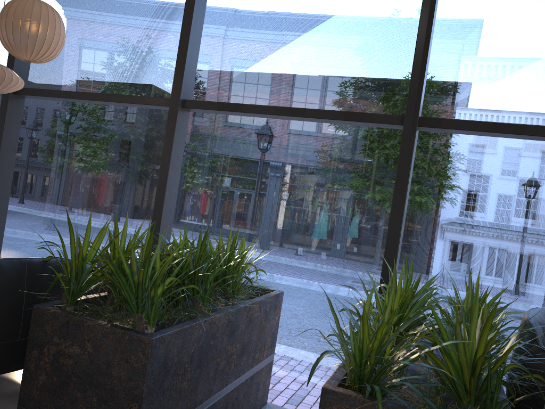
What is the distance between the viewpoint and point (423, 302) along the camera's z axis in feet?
7.86

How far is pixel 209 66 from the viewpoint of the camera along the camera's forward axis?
4371 mm

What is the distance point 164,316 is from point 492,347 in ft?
5.80

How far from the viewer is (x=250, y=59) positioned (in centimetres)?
423

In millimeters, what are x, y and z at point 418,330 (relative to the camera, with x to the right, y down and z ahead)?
(758, 653, 2449)

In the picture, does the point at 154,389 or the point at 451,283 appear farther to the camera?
the point at 451,283

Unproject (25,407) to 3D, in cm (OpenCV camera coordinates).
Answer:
(-121, 99, 230)

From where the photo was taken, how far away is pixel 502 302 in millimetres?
3170

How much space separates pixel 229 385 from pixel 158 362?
3.16 feet

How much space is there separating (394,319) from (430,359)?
21 centimetres

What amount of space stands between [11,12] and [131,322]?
8.34 feet

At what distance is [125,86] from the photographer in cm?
468

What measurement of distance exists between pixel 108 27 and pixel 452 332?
4277 mm

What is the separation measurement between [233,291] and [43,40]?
2.34m

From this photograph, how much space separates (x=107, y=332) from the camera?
2164 millimetres

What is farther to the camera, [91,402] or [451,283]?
[451,283]

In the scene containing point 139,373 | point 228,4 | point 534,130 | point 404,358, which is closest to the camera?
point 404,358

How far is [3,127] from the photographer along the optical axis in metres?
4.94

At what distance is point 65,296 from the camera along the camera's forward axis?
7.55 feet

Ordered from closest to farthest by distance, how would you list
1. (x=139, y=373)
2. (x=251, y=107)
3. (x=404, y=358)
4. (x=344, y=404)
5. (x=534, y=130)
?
(x=344, y=404), (x=404, y=358), (x=139, y=373), (x=534, y=130), (x=251, y=107)

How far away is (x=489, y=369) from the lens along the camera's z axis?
1707 millimetres

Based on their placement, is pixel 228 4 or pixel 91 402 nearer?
pixel 91 402

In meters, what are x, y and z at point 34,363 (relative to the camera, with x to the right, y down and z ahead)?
(-1.16, 0.77, 2.30)
